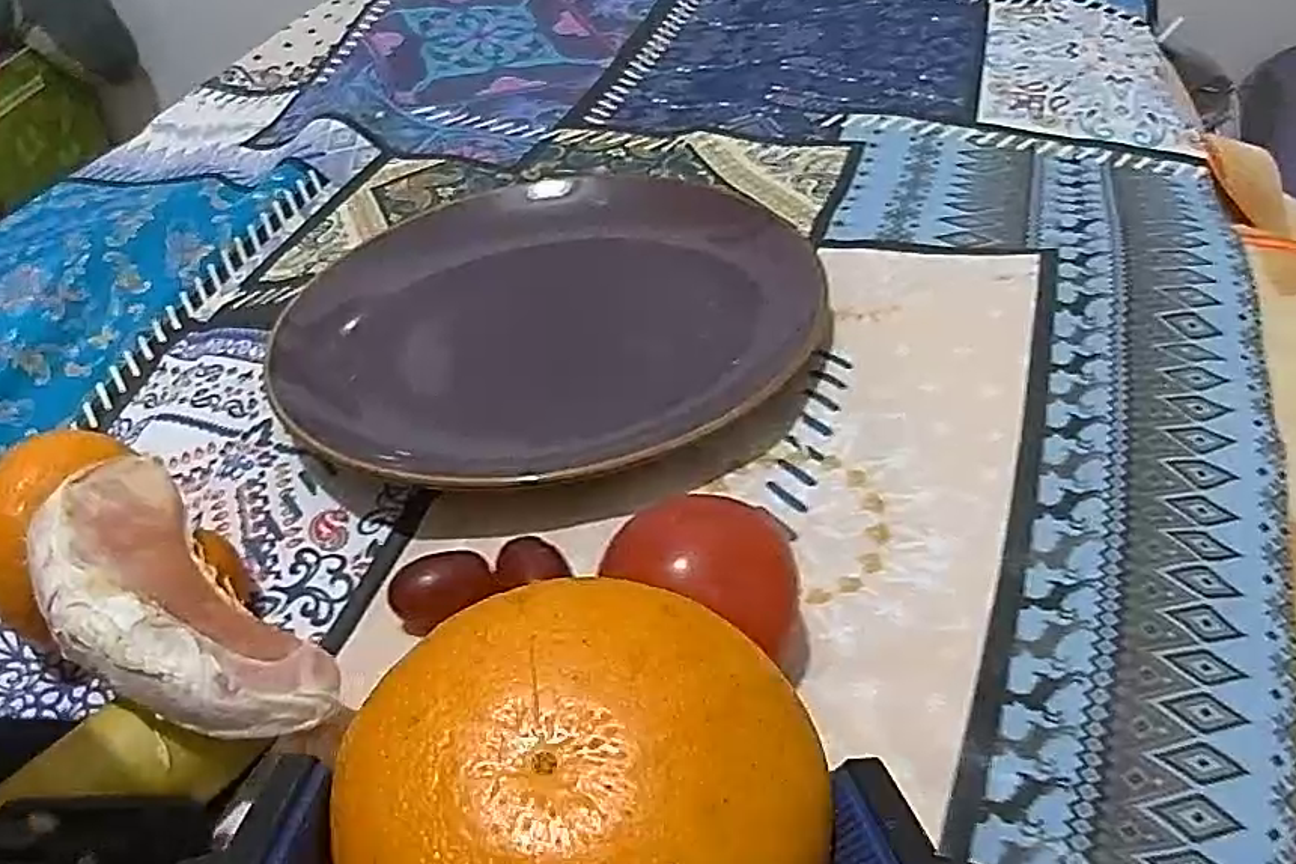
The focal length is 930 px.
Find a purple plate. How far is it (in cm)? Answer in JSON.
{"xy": [545, 328], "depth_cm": 32.2}
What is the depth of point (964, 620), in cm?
21.8
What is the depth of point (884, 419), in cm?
26.8
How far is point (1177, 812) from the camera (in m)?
0.17
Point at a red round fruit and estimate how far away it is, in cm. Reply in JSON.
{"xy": [721, 553], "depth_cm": 19.9}
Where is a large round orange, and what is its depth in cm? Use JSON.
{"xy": [580, 798], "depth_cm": 9.4}
